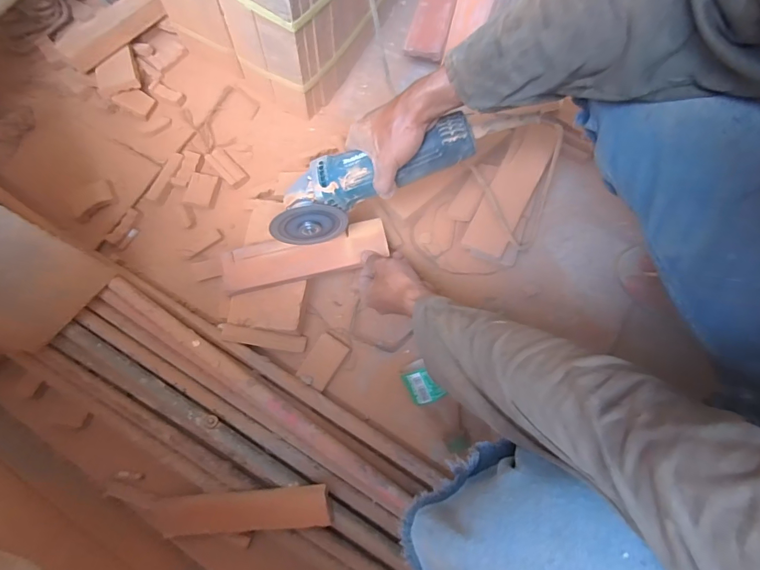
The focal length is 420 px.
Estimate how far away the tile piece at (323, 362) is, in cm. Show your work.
Opposite edges: (337, 336), (306, 384)
Actual size ≈ 8.1 cm
Size in the image = √((337 - 306)² + (384 - 336)²) = 57 px
Depth = focal length · actual size / size in the image = 420 · 8.1 / 57 = 59.7 cm
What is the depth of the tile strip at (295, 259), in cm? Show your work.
Opposite edges: (221, 276), (387, 240)
Actual size ≈ 23.6 cm
Size in the image = √((387 - 221)² + (276 - 240)²) = 170 px
Depth = focal length · actual size / size in the image = 420 · 23.6 / 170 = 58.3 cm
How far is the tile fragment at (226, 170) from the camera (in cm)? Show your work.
Opposite edges: (210, 151), (242, 184)
Actual size ≈ 7.5 cm
Size in the image = √((242 - 210)² + (184 - 151)²) = 46 px
Depth = focal length · actual size / size in the image = 420 · 7.5 / 46 = 68.5 cm
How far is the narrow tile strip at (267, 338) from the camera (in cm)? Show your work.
Opposite edges: (219, 333), (306, 345)
Actual size ≈ 12.5 cm
Size in the image = √((306 - 219)² + (345 - 333)²) = 88 px
Depth = focal length · actual size / size in the image = 420 · 12.5 / 88 = 59.7 cm
